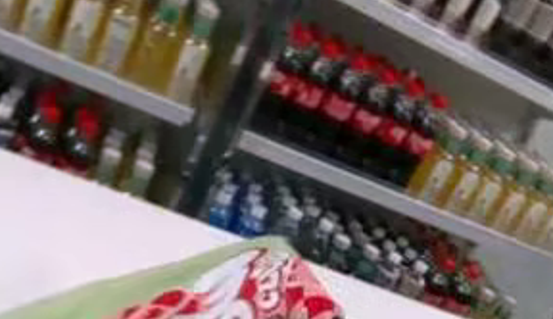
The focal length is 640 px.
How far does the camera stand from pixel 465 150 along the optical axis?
1469 millimetres

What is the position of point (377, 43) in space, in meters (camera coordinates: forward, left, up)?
(1.600, -0.252, 0.289)

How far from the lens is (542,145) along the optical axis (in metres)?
1.801

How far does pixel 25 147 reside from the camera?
1.231 m

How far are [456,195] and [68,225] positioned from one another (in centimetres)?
116.4

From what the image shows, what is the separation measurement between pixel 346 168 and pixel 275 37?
366 millimetres

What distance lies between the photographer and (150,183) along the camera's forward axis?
4.413 ft

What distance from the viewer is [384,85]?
1378 millimetres

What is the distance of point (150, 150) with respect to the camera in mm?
1382

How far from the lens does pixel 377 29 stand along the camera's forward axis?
157.8 cm

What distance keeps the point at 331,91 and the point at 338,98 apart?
23mm

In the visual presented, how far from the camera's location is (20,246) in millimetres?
414

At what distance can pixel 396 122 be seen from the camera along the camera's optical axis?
4.591 feet

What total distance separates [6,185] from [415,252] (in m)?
1.236

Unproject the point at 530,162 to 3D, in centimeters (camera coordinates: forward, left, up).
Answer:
(151.6, -60.8, -0.8)

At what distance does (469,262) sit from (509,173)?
257 mm

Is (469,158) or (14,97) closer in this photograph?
(14,97)

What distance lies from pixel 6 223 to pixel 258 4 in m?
0.806

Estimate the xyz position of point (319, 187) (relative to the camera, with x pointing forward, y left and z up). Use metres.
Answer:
(1.626, -0.110, -0.072)
